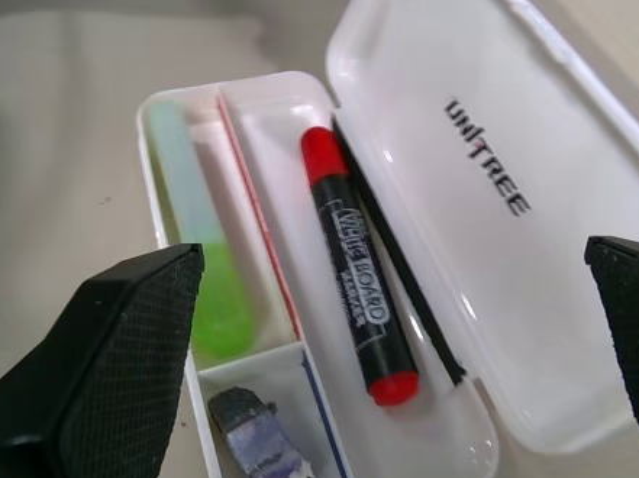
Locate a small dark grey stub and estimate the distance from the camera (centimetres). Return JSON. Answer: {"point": [260, 441], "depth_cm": 18}
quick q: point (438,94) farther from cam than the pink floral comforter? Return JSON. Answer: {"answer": null}
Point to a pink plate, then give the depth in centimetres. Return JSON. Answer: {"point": null, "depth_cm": null}
